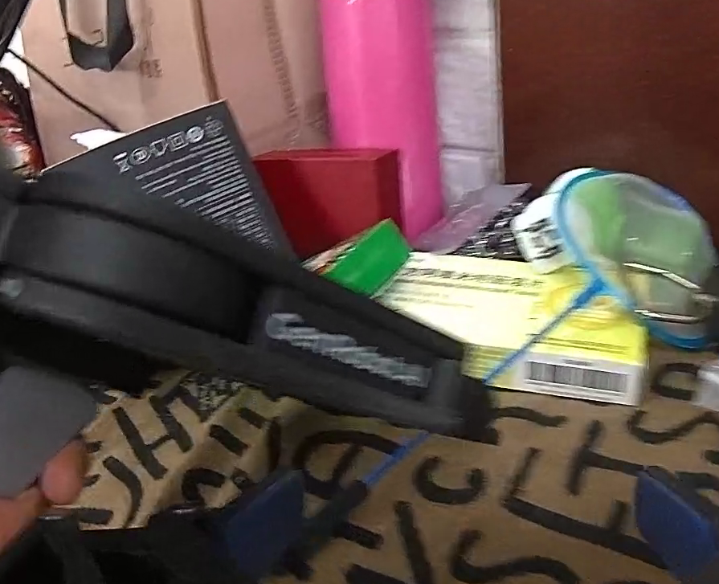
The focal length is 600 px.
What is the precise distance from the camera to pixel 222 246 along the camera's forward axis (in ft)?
0.255

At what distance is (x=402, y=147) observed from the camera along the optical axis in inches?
12.83

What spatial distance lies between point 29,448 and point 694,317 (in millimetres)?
228

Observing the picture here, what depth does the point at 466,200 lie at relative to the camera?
0.310 meters

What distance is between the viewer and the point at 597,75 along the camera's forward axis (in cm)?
27.3

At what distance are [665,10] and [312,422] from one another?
24.0 cm

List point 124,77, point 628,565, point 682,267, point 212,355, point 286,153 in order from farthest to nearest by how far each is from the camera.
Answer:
point 124,77
point 286,153
point 682,267
point 628,565
point 212,355

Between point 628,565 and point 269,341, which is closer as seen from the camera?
point 269,341

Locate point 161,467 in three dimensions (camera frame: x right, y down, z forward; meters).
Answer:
(-0.078, 0.065, 0.215)

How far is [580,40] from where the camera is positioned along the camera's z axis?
27.0 centimetres

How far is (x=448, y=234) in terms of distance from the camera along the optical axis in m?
0.284

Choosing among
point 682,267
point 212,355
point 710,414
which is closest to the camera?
point 212,355

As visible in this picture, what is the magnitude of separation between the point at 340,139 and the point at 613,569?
269 mm

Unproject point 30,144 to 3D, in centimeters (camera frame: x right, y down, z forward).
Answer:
(-37.4, -16.5, 58.6)

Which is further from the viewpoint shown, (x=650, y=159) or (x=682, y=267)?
(x=650, y=159)

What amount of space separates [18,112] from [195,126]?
433 mm

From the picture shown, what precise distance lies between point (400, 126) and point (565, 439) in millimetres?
199

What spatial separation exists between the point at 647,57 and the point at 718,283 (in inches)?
4.55

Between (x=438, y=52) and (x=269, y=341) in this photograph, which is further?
(x=438, y=52)

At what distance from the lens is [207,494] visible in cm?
20.1

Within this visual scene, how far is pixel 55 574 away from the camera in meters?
0.075

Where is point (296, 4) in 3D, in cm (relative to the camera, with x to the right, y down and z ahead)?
(-4.5, -17.7, 34.1)

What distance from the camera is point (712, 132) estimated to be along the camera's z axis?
24.3cm
